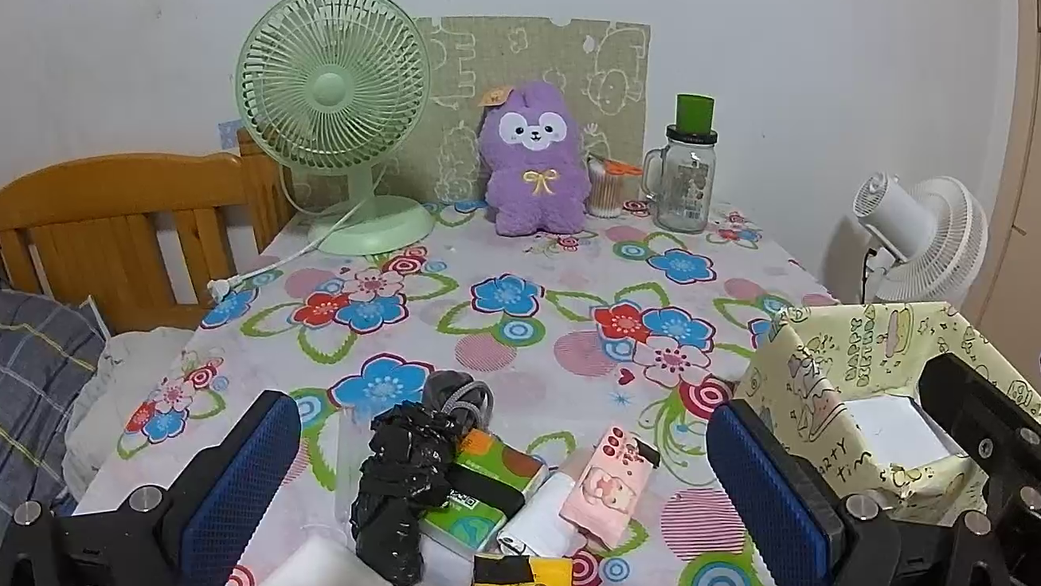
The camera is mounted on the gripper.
to get centred horizontally in the frame, the green fan needs to go right.
Moving the green fan over to the purple plush toy requires a horizontal shift in the frame to the right.
